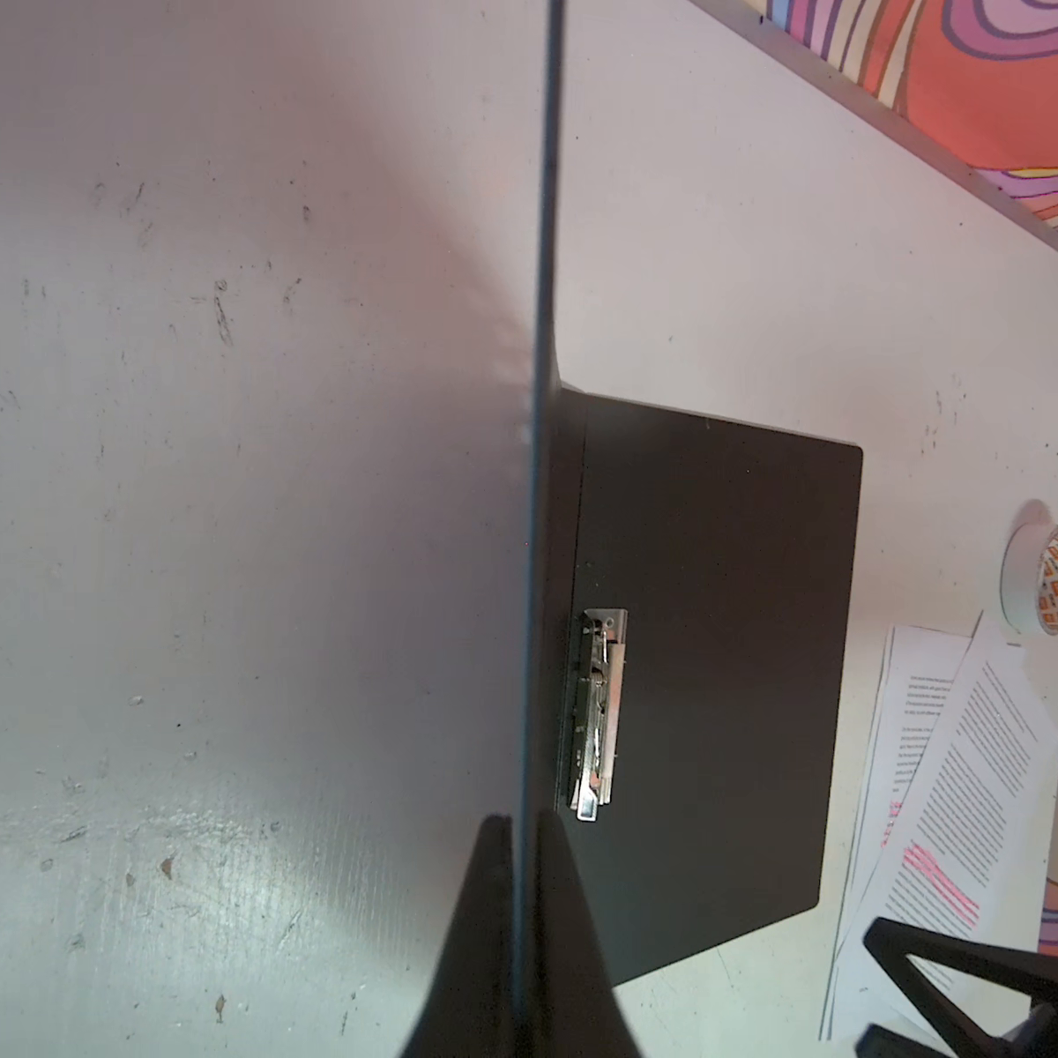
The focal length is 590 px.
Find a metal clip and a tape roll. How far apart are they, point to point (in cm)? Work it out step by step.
Metal clip: pixel (602, 641), depth ≈ 30.6 cm
Tape roll: pixel (1043, 553), depth ≈ 50.5 cm
Gap in the image plane ≈ 41.1 cm
Depth gap = 50.5 - 30.6 = 19.9 cm
Total distance = √(gap in the image plane² + depth gap²) = √(41.1² + 19.9²) = 45.7 cm
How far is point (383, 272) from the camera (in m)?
0.25
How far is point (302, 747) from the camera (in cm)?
24.8
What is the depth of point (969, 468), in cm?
48.5
